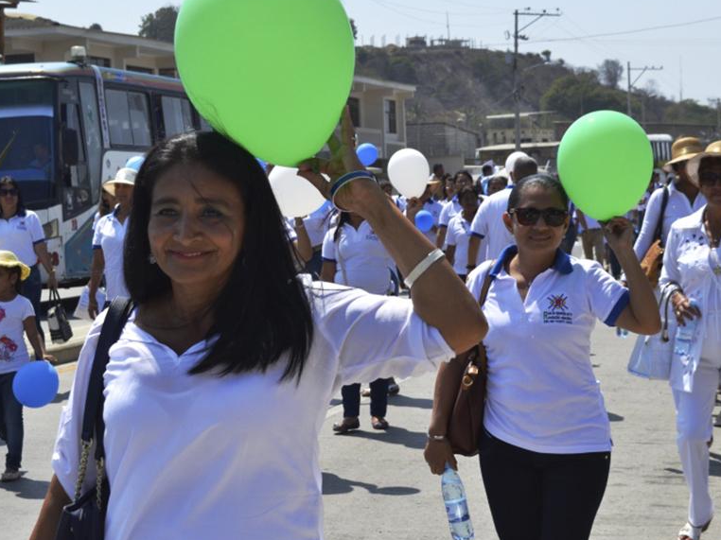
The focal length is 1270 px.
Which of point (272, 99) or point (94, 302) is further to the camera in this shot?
point (94, 302)

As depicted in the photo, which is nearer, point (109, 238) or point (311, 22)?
point (311, 22)

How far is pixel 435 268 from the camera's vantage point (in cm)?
255

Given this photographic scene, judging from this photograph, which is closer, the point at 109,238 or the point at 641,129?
the point at 641,129

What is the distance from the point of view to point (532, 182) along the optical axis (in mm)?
4671

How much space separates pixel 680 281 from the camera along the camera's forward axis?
6322mm

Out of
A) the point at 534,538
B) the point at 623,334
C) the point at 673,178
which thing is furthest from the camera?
the point at 673,178

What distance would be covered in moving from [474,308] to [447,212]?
12980 millimetres

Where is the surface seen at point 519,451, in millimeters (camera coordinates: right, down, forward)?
(552, 629, 4391)

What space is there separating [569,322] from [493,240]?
20.4 ft

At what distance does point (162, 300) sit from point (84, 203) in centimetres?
1690

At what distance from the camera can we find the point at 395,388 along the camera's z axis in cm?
1118

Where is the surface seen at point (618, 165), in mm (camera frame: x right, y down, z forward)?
(919, -371, 4533)

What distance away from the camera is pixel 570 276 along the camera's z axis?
15.0 feet

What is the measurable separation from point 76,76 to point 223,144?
17.2m

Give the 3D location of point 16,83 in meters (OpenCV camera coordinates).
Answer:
(-5.12, -2.77, 19.01)

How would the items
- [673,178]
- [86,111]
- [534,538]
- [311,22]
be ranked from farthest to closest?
[86,111]
[673,178]
[534,538]
[311,22]

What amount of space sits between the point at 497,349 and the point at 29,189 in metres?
15.5

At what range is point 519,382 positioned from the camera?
14.7 ft

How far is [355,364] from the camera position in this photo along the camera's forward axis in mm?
2612

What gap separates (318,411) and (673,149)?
23.6 ft

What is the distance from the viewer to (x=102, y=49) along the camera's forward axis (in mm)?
37494

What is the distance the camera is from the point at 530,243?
15.1 feet
